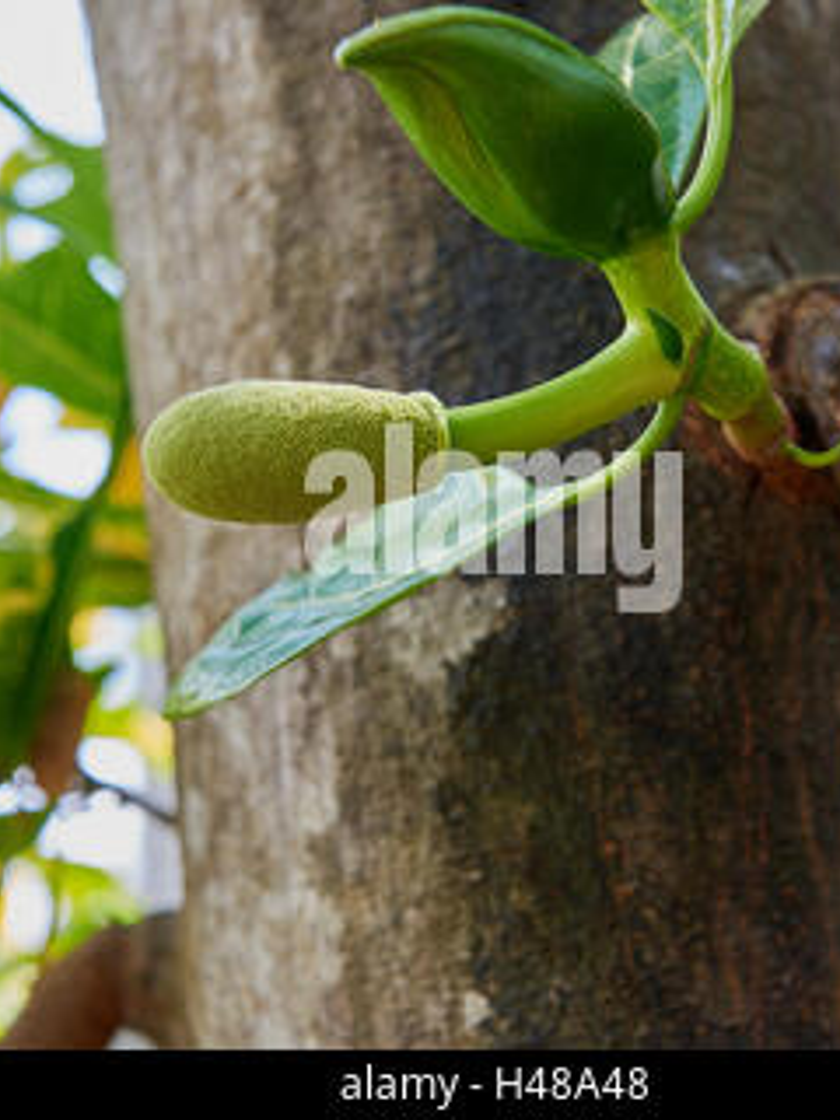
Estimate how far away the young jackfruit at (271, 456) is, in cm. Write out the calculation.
Edges: (141, 444), (447, 444)
True size: about 5.6 cm
Size in pixels = 447 - 141 = 306 px
Focal length: about 1600 px
Distance from the camera = focal length * true size / size in pixels = 1600 * 5.6 / 306 = 29.3 cm
